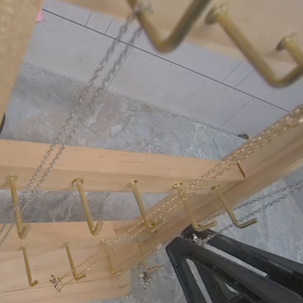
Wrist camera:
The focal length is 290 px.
Prompt: Report the depth value at pixel <125, 10>. A rough figure will do.
Response: About 9cm

Prompt: How far does the camera sit from pixel <241, 161>? A rough figure will do.
Response: About 25cm

Prompt: I'm wondering how far pixel <84, 174> is from pixel <131, 169>. A rough figure will do.
Response: About 3cm

Prompt: How much distance separates the camera from pixel <84, 174>? A rough figure will do.
Response: About 16cm

